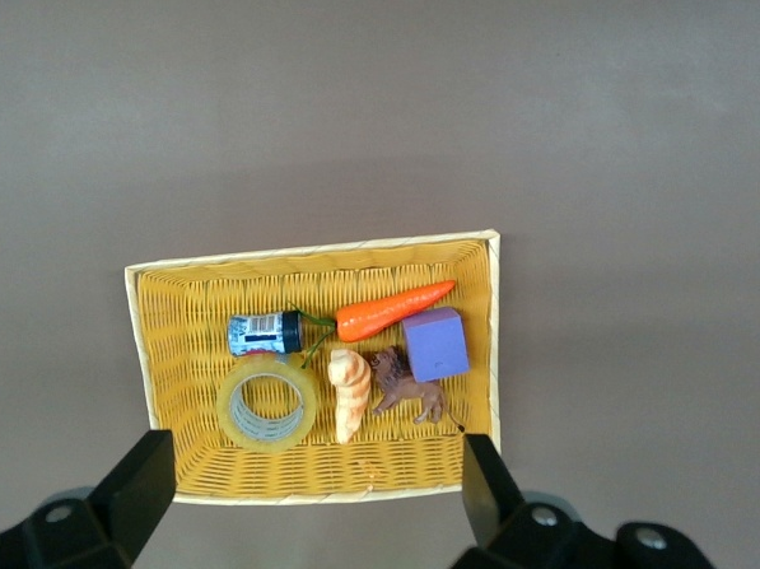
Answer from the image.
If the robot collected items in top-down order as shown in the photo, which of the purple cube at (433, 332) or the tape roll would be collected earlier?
the purple cube
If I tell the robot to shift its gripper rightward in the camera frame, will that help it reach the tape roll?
no
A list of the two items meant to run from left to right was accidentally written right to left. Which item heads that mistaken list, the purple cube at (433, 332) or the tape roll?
the purple cube
